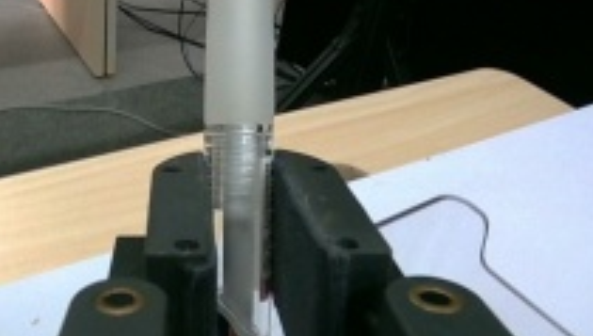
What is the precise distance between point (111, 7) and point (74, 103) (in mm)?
273

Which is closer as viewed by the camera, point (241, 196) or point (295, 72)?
point (241, 196)

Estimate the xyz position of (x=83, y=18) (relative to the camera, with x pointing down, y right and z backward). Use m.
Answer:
(-0.428, -0.605, -1.660)

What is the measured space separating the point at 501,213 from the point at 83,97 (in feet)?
4.65

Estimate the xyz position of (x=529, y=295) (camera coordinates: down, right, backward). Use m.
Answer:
(0.062, 0.111, -0.324)

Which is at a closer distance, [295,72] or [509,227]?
[509,227]

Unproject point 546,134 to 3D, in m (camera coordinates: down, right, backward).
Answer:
(-0.024, 0.167, -0.455)

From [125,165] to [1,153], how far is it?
1127 millimetres

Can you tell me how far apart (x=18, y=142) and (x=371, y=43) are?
853mm

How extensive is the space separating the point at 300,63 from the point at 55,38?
2.679 ft

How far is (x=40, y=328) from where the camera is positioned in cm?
24.2

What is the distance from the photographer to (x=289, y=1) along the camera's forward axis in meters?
1.48

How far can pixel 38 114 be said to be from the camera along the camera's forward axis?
4.884 ft

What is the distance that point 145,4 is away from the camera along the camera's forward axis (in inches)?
79.35

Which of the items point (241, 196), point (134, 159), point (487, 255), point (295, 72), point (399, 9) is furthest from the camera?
point (295, 72)

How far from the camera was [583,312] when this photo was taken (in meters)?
0.32

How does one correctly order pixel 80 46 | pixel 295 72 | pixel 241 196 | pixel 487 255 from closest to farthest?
1. pixel 241 196
2. pixel 487 255
3. pixel 295 72
4. pixel 80 46

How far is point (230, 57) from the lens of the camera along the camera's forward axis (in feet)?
0.30

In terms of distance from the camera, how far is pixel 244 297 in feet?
0.29

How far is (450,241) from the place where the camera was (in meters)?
0.34

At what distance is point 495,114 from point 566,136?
63mm

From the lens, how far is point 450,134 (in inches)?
18.48

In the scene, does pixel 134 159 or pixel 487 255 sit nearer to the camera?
pixel 487 255
